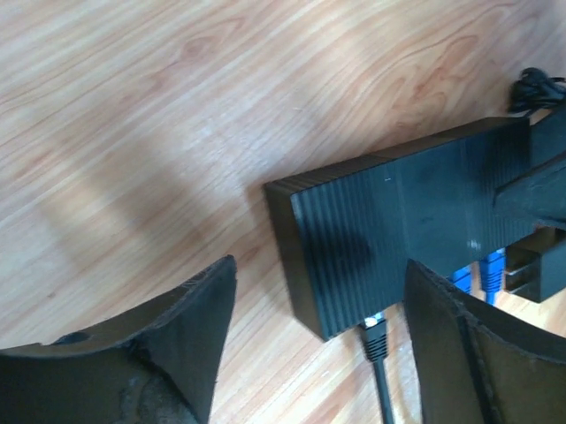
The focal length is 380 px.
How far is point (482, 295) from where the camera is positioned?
23.2 centimetres

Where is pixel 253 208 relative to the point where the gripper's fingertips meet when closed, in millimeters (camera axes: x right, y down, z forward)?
(-26, -20, 12)

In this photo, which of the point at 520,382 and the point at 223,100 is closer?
the point at 520,382

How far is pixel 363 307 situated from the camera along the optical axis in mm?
153

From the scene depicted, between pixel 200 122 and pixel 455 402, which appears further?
pixel 200 122

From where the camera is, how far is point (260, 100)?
6.03 inches

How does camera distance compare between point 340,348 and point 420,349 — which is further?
point 340,348

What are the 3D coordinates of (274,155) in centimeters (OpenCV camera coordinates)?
(-0.3, -2.3, 16.0)

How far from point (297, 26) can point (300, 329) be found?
0.439 feet

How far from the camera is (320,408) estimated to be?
0.196 metres

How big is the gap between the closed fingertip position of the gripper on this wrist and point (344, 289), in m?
0.016

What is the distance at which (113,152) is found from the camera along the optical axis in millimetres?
137

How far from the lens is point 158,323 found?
0.083 meters

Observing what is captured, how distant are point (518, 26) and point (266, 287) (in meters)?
0.199

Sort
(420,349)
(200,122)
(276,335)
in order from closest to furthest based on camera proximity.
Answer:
(420,349)
(200,122)
(276,335)

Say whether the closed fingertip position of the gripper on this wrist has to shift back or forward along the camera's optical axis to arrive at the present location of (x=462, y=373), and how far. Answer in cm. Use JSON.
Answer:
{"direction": "back", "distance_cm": 6.8}

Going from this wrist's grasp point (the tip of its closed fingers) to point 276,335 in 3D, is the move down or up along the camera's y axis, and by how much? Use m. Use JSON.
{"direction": "down", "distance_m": 0.038}

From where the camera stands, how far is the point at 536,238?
0.727ft

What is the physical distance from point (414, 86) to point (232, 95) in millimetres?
91

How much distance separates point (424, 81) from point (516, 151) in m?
0.058

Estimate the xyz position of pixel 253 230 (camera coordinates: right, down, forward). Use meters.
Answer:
(-0.012, 0.008, 0.162)

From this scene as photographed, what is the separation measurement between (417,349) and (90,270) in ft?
0.377

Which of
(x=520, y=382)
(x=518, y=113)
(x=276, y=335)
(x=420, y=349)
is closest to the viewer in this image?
(x=520, y=382)

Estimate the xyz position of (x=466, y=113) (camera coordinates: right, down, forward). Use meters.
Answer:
(0.100, -0.054, 0.199)

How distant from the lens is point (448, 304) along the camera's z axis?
3.56 inches

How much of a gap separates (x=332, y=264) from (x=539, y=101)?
0.166 metres

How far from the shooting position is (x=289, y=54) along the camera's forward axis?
6.07 inches
